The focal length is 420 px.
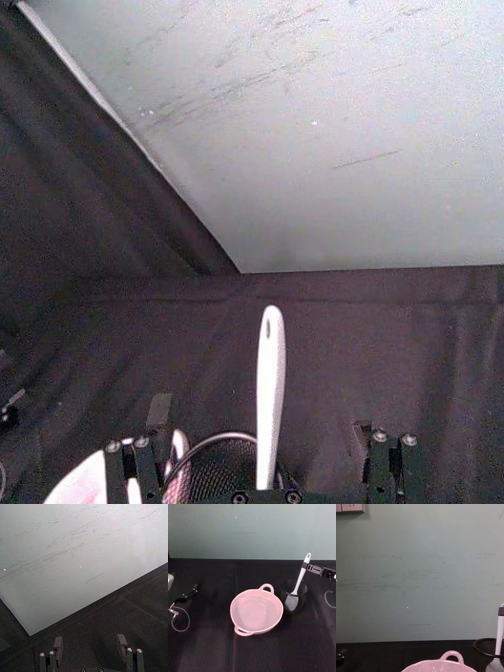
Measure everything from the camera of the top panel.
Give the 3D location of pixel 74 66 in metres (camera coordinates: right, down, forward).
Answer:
(-0.356, -0.373, 0.808)

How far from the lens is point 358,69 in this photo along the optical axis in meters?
0.590

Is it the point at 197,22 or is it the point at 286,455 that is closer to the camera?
the point at 286,455

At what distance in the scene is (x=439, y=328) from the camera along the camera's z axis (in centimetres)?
33.8

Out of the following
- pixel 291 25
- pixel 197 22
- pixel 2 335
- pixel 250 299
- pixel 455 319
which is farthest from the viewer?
pixel 2 335

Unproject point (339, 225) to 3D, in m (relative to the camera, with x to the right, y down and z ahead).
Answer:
(0.175, -0.054, 0.840)

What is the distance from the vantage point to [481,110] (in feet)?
1.853

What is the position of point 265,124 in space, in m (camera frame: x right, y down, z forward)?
(0.022, -0.225, 0.730)

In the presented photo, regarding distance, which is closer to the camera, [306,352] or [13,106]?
[306,352]

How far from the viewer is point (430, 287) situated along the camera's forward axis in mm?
368

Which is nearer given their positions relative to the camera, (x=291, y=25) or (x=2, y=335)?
(x=291, y=25)

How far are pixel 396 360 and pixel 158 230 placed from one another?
29.69 inches

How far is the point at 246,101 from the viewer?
0.710 meters

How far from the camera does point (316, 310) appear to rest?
423 millimetres

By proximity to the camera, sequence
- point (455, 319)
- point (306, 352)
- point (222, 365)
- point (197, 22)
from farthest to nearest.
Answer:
point (197, 22)
point (222, 365)
point (306, 352)
point (455, 319)

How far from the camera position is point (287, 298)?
0.457 metres

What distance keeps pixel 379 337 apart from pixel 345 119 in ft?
1.339

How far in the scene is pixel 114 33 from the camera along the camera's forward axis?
2.343ft

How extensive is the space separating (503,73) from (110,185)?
0.738 meters

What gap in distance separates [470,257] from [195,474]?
676 millimetres

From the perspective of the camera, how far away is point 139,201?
0.946m

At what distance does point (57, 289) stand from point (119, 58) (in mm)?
502

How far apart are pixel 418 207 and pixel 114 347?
548mm
